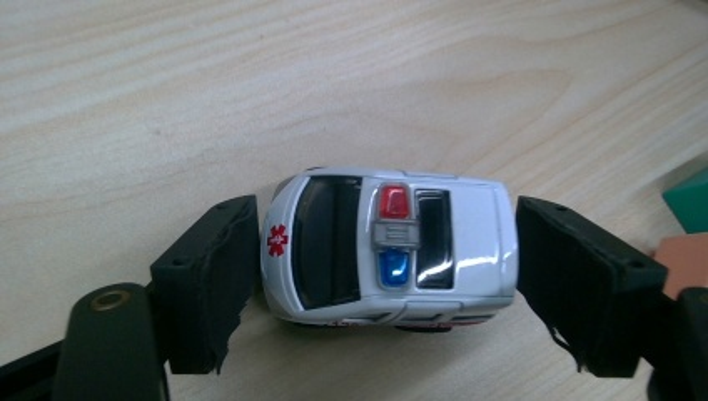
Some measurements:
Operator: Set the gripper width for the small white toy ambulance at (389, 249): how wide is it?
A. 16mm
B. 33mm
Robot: B. 33mm
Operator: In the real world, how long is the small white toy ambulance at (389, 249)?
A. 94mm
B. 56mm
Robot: B. 56mm
